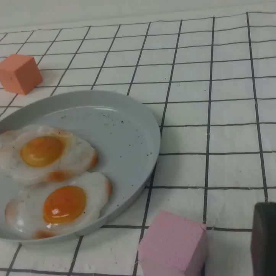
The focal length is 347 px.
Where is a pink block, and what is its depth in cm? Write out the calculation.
Pixel: (173, 243)
Edge pixels: (139, 243), (207, 243)
Apparent span = 207 − 139 = 68 px
True span ≈ 4.5 cm
Distance from the camera = focal length × true span / apparent span = 347 × 4.5 / 68 = 23.0 cm
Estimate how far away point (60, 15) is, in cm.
55.2
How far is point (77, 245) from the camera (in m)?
0.268
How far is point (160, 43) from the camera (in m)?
0.477
